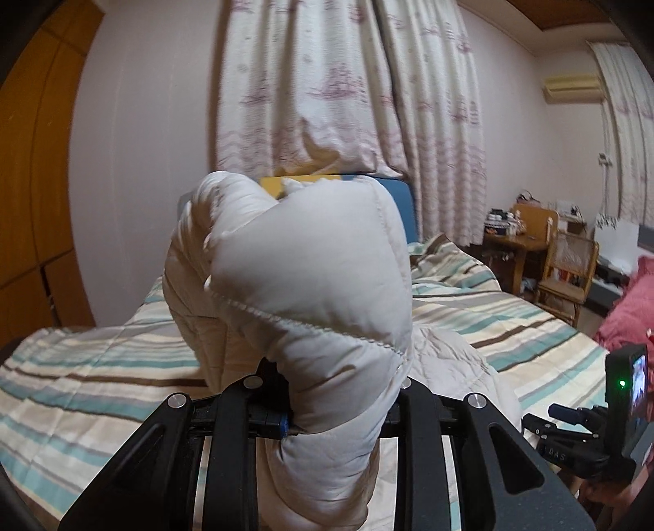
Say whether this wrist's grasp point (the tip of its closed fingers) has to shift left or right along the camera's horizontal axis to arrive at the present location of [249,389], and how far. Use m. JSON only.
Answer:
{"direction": "left", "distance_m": 0.026}

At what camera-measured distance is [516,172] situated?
1.608m

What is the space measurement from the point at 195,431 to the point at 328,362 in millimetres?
50

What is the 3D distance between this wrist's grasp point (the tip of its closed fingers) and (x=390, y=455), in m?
0.186

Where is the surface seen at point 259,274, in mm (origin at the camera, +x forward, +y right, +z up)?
(65, -18, 0)

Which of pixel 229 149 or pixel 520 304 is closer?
pixel 520 304

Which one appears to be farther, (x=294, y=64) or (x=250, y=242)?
(x=294, y=64)

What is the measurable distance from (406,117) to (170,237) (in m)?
1.445

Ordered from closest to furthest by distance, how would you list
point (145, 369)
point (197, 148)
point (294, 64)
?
point (145, 369) < point (294, 64) < point (197, 148)

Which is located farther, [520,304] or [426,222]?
[426,222]

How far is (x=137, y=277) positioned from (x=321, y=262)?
1616 millimetres

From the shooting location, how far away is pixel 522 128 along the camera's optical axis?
147.9 cm

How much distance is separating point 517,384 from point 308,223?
439 mm

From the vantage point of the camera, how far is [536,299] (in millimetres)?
1197

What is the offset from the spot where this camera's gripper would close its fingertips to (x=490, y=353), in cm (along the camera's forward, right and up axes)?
(26.1, 31.0, -11.6)

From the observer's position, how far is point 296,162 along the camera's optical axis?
1139 millimetres

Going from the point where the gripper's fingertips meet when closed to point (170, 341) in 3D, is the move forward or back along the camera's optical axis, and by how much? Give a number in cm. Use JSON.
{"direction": "forward", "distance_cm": 31.1}

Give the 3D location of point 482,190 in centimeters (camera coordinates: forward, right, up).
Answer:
(138.9, 103.7, 55.6)

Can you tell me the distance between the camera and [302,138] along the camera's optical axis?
1078 mm

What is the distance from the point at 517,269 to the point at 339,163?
4.161ft

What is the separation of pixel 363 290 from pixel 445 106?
63.41 inches

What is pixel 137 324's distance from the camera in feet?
1.578

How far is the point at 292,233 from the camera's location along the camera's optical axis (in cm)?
6.7

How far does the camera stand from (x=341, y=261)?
0.067m

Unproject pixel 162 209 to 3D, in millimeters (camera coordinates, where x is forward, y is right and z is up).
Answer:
(1148, -909, 351)

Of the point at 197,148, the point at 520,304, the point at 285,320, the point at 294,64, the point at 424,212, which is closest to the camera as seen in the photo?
the point at 285,320

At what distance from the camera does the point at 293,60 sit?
910 millimetres
